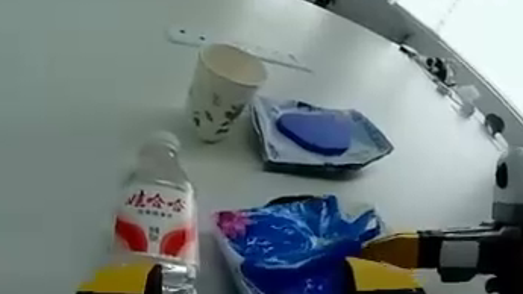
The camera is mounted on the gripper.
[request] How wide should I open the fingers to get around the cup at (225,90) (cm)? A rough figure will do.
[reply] approximately 6 cm
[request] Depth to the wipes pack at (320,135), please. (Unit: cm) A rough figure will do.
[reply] approximately 39 cm
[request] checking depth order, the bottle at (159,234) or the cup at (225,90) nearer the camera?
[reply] the bottle
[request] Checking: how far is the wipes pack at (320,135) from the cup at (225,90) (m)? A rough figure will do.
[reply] approximately 0.17 m
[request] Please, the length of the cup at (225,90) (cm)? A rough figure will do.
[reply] approximately 9 cm
